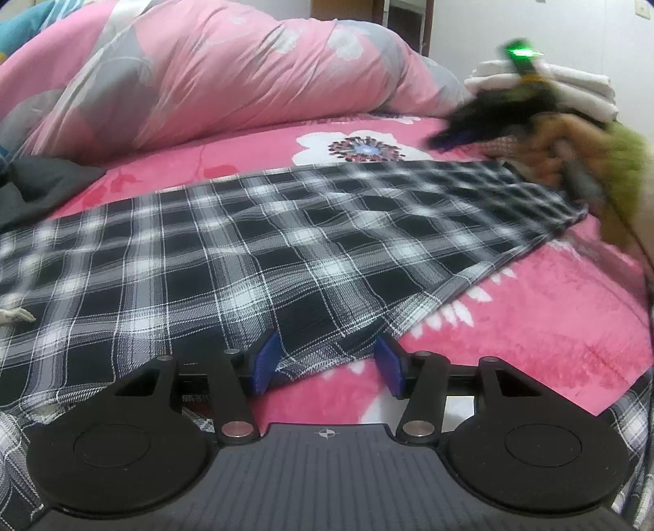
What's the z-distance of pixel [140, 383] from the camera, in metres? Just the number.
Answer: 0.075
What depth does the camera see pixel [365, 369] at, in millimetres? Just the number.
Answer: 141
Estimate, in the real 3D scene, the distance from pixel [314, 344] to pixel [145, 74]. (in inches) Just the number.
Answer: 18.1
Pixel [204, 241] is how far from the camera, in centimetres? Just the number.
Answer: 22.5
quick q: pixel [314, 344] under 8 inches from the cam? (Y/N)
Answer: Y
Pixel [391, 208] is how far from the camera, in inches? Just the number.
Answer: 11.2
